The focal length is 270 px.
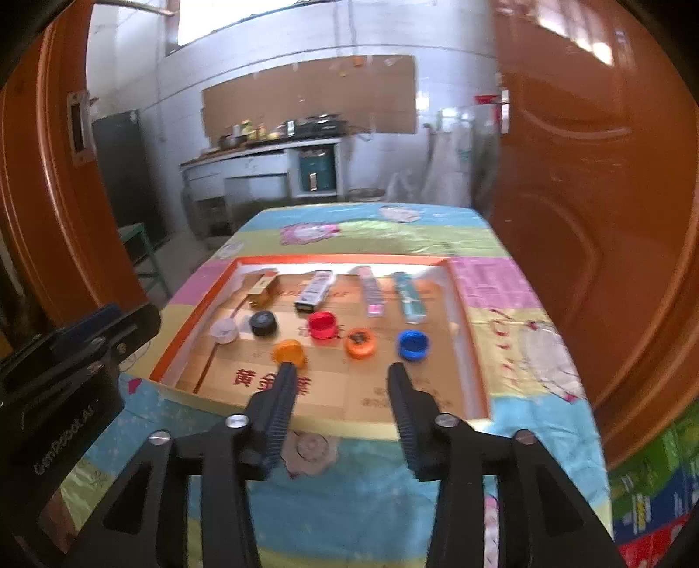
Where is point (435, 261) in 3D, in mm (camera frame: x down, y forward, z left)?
(-49, 333, -117)

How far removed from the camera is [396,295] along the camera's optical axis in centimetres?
32.2

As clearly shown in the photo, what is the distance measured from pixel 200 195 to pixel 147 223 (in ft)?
3.085

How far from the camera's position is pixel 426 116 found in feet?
5.287

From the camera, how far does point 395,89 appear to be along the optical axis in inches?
59.72

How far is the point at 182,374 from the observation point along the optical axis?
24.3 cm

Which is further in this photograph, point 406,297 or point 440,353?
point 406,297

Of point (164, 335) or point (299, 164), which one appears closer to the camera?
point (164, 335)

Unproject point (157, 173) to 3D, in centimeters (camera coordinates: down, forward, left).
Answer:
(-130.1, 206.1, 193.9)

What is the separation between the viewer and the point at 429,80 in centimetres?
142.6

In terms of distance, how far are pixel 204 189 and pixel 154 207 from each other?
101.9 centimetres

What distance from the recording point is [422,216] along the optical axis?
0.539m

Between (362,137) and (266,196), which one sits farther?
(266,196)

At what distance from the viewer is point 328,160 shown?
1585 mm

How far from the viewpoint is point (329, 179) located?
5.446 feet

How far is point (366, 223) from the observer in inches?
20.19

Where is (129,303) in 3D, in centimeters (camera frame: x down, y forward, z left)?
(0.5, 28.3, 29.5)

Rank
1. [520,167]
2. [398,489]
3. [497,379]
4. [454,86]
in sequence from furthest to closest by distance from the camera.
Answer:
1. [454,86]
2. [520,167]
3. [497,379]
4. [398,489]

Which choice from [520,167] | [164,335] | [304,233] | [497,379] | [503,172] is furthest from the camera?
[503,172]

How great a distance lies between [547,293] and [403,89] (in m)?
1.784

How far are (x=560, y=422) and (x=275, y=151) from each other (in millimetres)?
1815

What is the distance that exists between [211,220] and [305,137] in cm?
103.0

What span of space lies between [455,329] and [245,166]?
1746 millimetres
